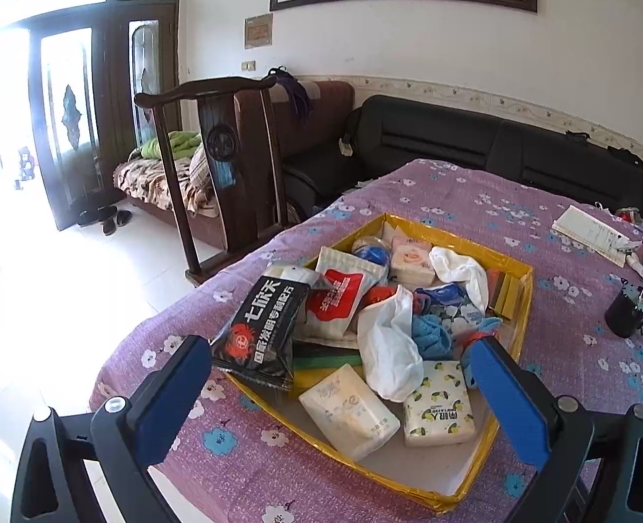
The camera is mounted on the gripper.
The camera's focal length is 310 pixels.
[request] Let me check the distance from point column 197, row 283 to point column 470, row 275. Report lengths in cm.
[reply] approx. 72.2 centimeters
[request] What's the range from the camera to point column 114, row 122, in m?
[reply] approx. 2.223 meters
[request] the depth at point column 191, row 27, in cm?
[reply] approx. 225.0 centimeters
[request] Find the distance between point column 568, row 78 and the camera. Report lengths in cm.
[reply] approx. 107.0 centimeters
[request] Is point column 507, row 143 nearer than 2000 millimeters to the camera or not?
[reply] yes
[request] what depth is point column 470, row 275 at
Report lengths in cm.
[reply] approx. 31.3 centimeters
